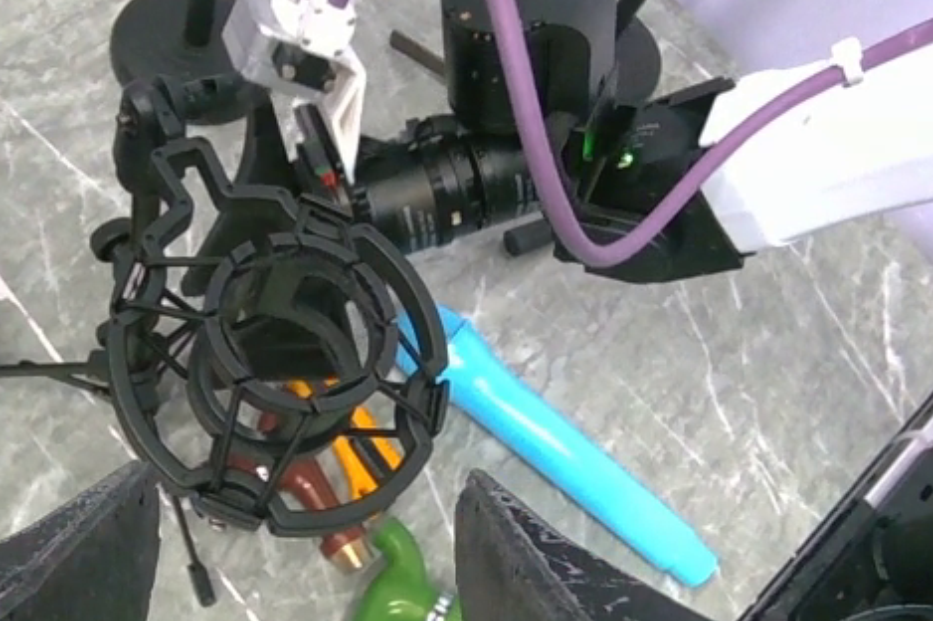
The straight-line distance between the gripper tips and the green nozzle is 31.9 cm.
